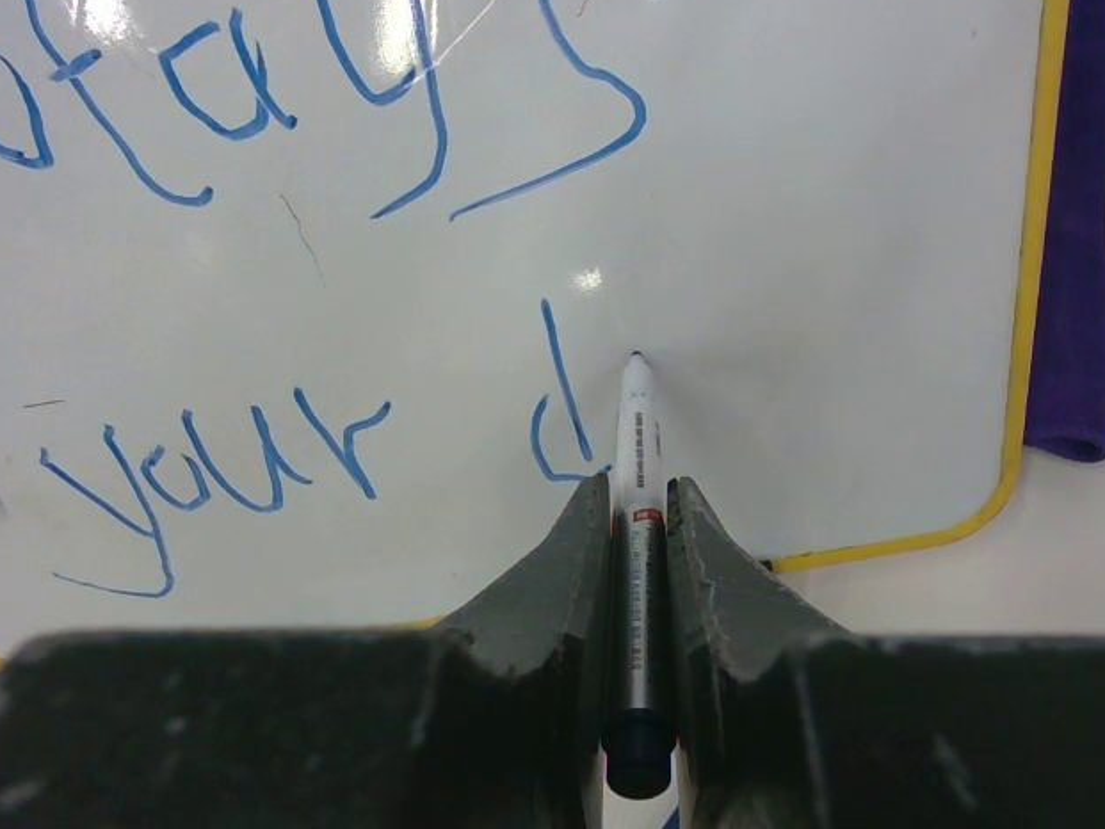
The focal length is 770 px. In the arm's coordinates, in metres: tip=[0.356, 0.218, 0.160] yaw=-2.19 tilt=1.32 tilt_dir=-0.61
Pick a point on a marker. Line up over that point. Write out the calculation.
Marker: pixel (639, 696)
Spot straight below the gripper: (640, 491)
Offset right in the image ≈ 0.002 m
Offset up in the image ≈ -0.041 m
Image right, in the arm's axes = (cos(yaw), sin(yaw)) = (cos(-2.19), sin(-2.19)) = (-0.580, -0.814)
Image up, in the arm's axes = (-sin(yaw), cos(yaw)) = (0.814, -0.580)
Move = offset right × image right + offset up × image up = 0.002 × (-0.580, -0.814) + (-0.041) × (0.814, -0.580) = (-0.035, 0.022) m
Target = tip + move = (0.356, 0.218) + (-0.035, 0.022) = (0.321, 0.240) m
Distance to move = √((-0.035)² + 0.022²) = 0.041 m
Already lined up (within 0.02 m)? 0.041 ≥ 0.02, so no
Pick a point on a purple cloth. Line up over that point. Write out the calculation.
Purple cloth: pixel (1075, 367)
Spot straight below the gripper: (640, 491)
Offset right in the image ≈ 0.164 m
Offset up in the image ≈ 0.091 m
Image right, in the arm's axes = (cos(yaw), sin(yaw)) = (cos(-2.19), sin(-2.19)) = (-0.580, -0.814)
Image up, in the arm's axes = (-sin(yaw), cos(yaw)) = (0.814, -0.580)
Move = offset right × image right + offset up × image up = 0.164 × (-0.580, -0.814) + 0.091 × (0.814, -0.580) = (-0.021, -0.186) m
Target = tip + move = (0.356, 0.218) + (-0.021, -0.186) = (0.335, 0.032) m
Distance to move = √((-0.021)² + (-0.186)²) = 0.187 m
Already lined up (within 0.02 m)? 0.187 ≥ 0.02, so no
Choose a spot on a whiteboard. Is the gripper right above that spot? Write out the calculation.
Whiteboard: pixel (315, 214)
Spot straight below the gripper: (640, 491)
Offset right in the image ≈ -0.085 m
Offset up in the image ≈ 0.082 m
Image right, in the arm's axes = (cos(yaw), sin(yaw)) = (cos(-2.19), sin(-2.19)) = (-0.580, -0.814)
Image up, in the arm's axes = (-sin(yaw), cos(yaw)) = (0.814, -0.580)
Move = offset right × image right + offset up × image up = -0.085 × (-0.580, -0.814) + 0.082 × (0.814, -0.580) = (0.116, 0.022) m
Target = tip + move = (0.356, 0.218) + (0.116, 0.022) = (0.472, 0.240) m
Distance to move = √(0.116² + 0.022²) = 0.118 m
Lined up (within 0.02 m)? 0.118 ≥ 0.02, so no
